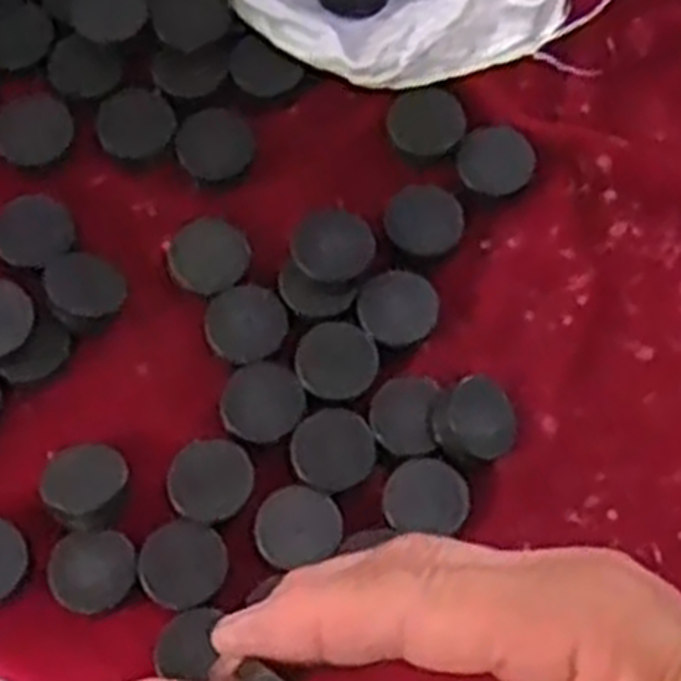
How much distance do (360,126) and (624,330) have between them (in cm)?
14.2

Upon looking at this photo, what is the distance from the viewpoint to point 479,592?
0.228m

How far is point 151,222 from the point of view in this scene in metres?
0.486

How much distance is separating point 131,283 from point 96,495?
95mm

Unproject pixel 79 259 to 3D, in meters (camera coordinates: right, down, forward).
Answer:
(-0.105, -0.033, 0.466)

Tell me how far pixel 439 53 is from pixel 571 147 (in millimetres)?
71

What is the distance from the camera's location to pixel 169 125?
49.3 centimetres

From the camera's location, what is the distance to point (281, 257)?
471 mm

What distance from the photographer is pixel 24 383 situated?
0.462 meters

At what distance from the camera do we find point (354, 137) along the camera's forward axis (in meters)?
0.495

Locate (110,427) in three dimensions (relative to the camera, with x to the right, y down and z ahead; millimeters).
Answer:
(-91, 35, 456)

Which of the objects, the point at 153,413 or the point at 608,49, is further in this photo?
the point at 608,49

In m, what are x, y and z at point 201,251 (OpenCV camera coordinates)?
(-0.057, -0.036, 0.475)

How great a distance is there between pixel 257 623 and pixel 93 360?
0.255 m

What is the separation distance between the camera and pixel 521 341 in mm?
470

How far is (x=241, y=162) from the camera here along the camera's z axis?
1.606 feet

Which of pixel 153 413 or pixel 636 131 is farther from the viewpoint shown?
pixel 636 131

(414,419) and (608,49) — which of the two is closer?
(414,419)

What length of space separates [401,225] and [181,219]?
0.306 feet

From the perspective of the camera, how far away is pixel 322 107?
499 millimetres

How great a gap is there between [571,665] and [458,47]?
1.058ft
